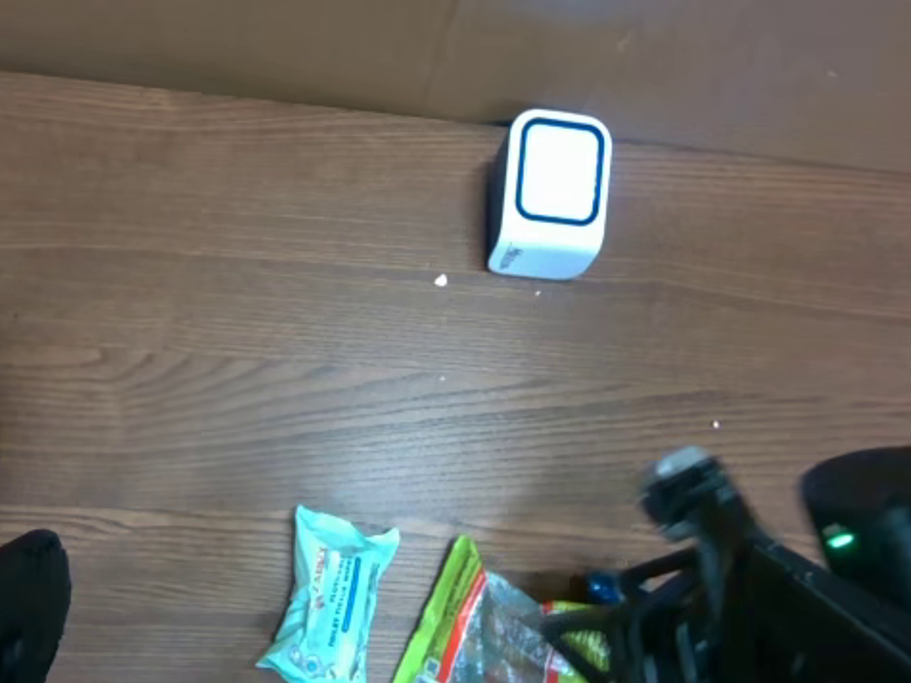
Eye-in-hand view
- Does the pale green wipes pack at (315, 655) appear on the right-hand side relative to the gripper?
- no
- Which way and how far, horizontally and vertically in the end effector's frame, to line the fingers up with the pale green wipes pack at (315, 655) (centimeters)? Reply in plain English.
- The in-plane displacement from the gripper axis to the pale green wipes pack at (315, 655) amounts to 4.9 centimeters to the left and 29.9 centimeters down.
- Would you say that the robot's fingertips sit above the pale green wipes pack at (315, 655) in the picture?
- Yes.
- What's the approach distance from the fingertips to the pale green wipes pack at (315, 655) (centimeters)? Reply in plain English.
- The forward distance from the fingertips along the gripper's axis to the pale green wipes pack at (315, 655) is 21.4 centimeters.
